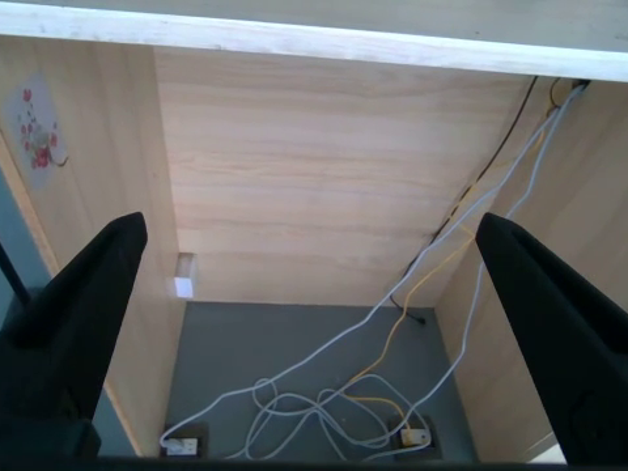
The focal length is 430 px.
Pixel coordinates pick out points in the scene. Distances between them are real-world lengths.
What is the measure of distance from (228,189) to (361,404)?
0.590m

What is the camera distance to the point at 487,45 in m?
0.266

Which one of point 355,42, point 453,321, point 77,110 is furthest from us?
point 453,321

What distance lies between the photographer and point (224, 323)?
112.2 centimetres

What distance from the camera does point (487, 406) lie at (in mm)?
998

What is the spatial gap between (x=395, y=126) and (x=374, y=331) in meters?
0.567

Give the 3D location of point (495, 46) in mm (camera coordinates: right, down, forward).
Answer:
(105, -109, 267)

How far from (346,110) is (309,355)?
1.996 ft

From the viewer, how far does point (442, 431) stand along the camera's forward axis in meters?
1.047

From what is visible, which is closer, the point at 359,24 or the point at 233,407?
the point at 359,24

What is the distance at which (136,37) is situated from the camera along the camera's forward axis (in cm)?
24.8

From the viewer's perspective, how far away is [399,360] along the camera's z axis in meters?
1.133

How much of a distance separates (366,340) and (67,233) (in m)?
0.877

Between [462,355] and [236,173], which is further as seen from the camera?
[462,355]

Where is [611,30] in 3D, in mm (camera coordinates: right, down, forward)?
(186, -129, 296)

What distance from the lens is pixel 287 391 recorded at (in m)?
1.038

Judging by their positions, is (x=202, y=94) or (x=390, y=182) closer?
(x=202, y=94)

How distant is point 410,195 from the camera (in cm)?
96.3

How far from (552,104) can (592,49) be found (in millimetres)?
604

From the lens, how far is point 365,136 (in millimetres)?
849

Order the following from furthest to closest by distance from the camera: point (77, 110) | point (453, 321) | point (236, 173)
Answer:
point (453, 321) > point (236, 173) > point (77, 110)

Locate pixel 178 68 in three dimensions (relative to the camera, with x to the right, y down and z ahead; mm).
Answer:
(-222, -272, 718)

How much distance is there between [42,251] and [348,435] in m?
0.826
